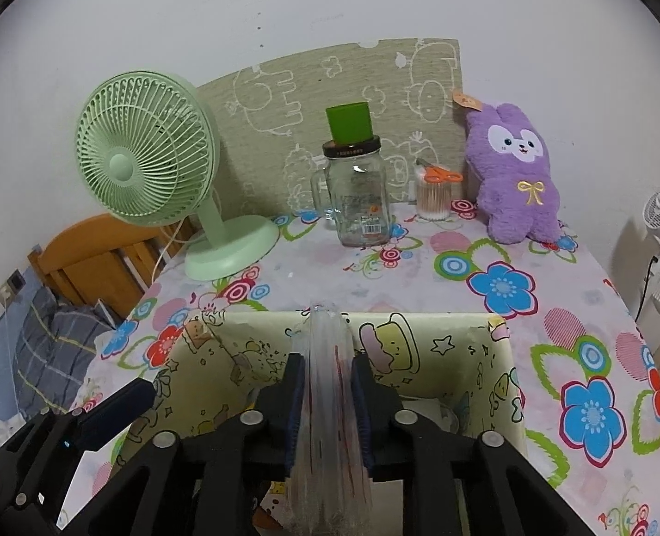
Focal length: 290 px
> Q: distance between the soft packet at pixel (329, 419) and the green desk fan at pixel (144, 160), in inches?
12.2 inches
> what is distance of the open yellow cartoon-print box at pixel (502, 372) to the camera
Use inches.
4.3 inches
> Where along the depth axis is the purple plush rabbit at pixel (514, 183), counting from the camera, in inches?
12.0 inches
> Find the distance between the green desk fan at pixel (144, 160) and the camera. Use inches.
9.8 inches
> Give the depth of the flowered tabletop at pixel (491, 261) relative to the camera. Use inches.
12.2 inches
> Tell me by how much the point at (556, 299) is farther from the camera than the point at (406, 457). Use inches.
6.9 inches
